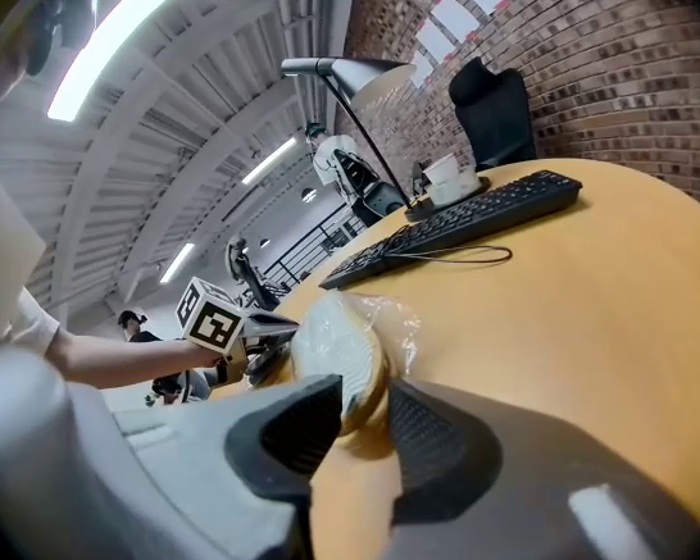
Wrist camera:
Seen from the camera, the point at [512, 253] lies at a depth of 5.9 inches.
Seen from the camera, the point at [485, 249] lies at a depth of 7.2 inches.
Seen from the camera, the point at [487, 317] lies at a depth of 4.9 inches.
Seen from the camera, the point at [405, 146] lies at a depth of 81.1 inches.
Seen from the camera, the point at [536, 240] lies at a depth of 5.3 inches.
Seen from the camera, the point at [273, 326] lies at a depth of 12.5 inches.
